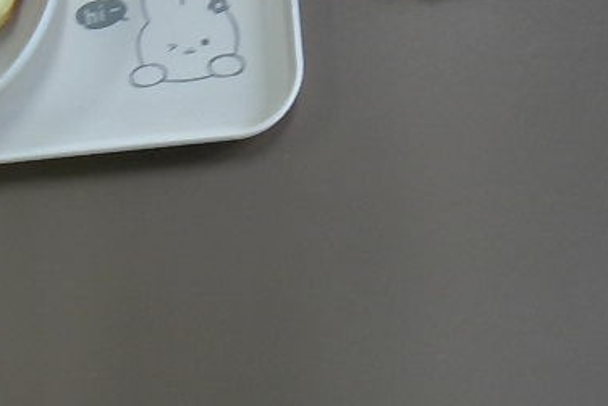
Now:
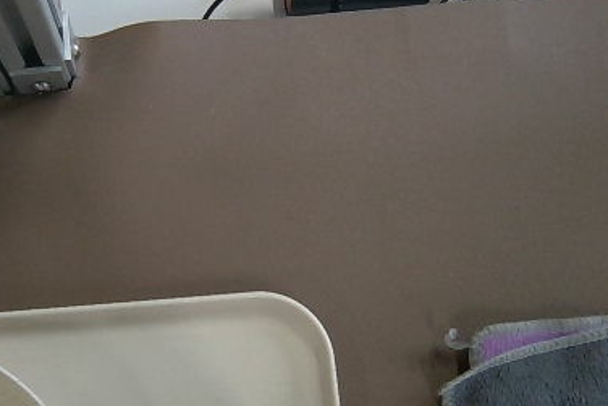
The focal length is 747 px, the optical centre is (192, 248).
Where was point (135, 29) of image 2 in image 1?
out of view
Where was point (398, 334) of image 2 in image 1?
out of view
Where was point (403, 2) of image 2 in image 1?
out of view
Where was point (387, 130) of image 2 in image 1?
out of view
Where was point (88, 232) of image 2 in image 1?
out of view
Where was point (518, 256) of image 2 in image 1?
out of view
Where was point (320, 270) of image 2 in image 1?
out of view
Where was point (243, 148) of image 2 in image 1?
out of view
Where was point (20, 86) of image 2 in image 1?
out of view
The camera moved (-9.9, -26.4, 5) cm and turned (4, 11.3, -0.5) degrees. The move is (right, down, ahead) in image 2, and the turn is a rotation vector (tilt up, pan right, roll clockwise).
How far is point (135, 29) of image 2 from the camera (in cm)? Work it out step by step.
Same point in image 1: out of view, so can't triangulate
Depth ≈ 40.2 cm
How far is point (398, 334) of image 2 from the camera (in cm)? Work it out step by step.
Same point in image 1: out of view, so can't triangulate
Depth ≈ 36.8 cm
